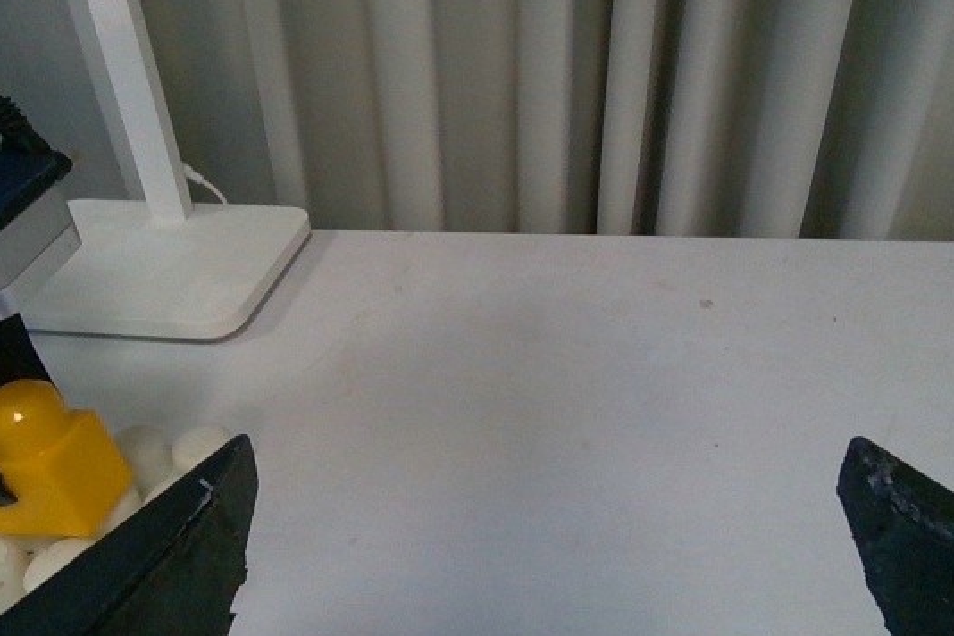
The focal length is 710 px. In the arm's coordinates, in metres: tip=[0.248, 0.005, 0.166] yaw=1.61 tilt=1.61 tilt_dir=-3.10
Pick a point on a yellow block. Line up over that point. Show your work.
Yellow block: pixel (20, 456)
Spot straight below the gripper: below the picture
Offset right in the picture ≈ -0.164 m
Offset up in the picture ≈ 0.106 m
Picture right, in the arm's axes = (cos(yaw), sin(yaw)) = (cos(1.61), sin(1.61)) = (-0.039, 0.999)
Picture up, in the arm's axes = (-sin(yaw), cos(yaw)) = (-0.999, -0.039)
Move = offset right × picture right + offset up × picture up = -0.164 × (-0.039, 0.999) + 0.106 × (-0.999, -0.039) = (-0.099, -0.168) m
New position = tip + move = (0.248, 0.005) + (-0.099, -0.168) = (0.149, -0.163) m
Length of the move = √((-0.099)² + (-0.168)²) = 0.195 m
Lined up before moving (within 0.02 m)? 0.195 ≥ 0.02, so no
